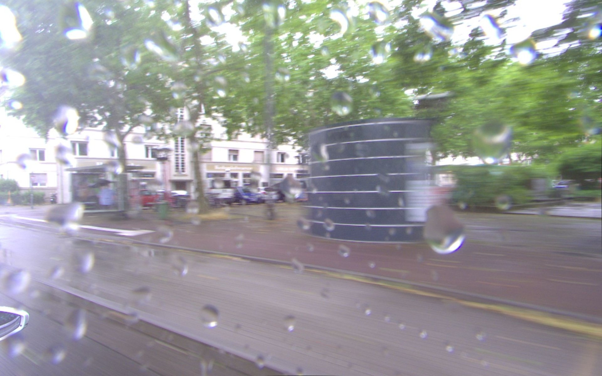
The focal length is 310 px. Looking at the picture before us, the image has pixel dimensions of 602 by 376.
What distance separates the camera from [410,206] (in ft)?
22.3

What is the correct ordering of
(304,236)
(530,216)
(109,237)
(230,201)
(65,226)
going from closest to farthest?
(304,236), (109,237), (530,216), (65,226), (230,201)

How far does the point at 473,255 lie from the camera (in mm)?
6021

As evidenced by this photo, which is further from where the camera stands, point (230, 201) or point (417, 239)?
point (230, 201)

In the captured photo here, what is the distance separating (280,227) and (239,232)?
4.67 ft

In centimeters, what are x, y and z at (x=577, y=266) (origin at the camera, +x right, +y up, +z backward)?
(449, -114, -501)

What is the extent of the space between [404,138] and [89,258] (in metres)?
7.79

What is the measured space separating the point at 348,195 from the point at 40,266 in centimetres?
690

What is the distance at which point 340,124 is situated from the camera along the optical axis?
7234 millimetres

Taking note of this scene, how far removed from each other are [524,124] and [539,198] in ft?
14.2

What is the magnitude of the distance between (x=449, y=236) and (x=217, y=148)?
123ft

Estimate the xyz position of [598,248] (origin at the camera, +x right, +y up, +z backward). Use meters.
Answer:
(6.02, -1.07, -6.23)

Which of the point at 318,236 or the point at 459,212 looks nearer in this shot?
the point at 318,236

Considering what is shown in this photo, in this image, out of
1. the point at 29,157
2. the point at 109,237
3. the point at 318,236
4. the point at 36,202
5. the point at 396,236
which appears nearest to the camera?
the point at 396,236

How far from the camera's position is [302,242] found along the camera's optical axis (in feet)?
26.1

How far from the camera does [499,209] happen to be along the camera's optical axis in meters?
12.8

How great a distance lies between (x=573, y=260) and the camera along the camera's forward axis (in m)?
5.32

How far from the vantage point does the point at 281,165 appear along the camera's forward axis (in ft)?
155

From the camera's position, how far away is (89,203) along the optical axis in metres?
15.9

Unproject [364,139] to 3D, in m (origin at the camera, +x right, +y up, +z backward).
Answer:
(1.41, 1.17, -6.91)

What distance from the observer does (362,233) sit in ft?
22.9

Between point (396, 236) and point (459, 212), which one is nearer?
point (396, 236)

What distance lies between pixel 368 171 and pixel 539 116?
11.3 meters
